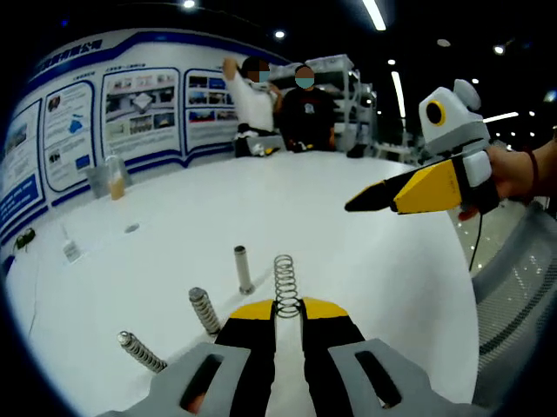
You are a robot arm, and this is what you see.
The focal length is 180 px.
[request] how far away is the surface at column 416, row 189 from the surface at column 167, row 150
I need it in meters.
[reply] 2.3
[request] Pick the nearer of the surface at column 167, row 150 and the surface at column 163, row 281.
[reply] surface at column 163, row 281
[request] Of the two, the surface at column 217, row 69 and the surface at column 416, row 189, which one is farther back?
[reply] surface at column 217, row 69
